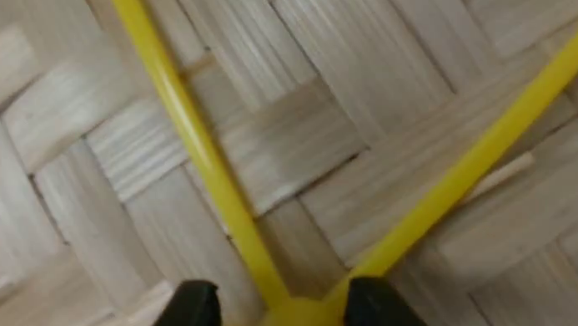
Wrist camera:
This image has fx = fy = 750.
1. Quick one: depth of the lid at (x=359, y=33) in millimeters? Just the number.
130
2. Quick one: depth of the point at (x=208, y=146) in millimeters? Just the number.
134
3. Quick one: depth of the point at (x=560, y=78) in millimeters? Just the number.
124
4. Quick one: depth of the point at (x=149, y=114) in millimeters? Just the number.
138
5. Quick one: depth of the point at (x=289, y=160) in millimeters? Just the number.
134
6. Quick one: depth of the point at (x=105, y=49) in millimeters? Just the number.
139
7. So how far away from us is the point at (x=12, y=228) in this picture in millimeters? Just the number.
147
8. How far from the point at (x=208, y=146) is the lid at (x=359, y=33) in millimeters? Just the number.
33
